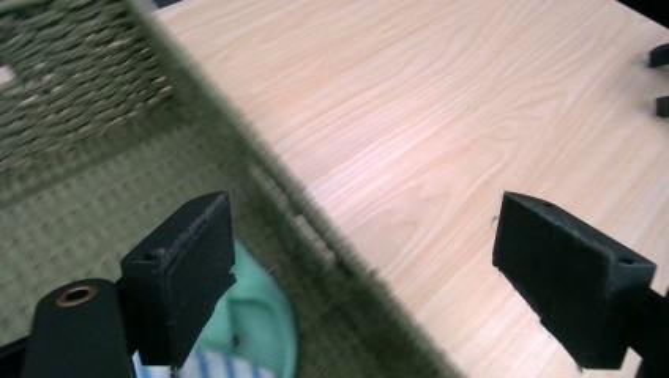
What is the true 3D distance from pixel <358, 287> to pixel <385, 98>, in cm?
Estimated: 24 cm.
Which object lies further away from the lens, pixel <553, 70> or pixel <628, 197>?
Probably pixel <553, 70>.
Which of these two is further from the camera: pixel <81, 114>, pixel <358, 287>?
My answer is pixel <81, 114>.
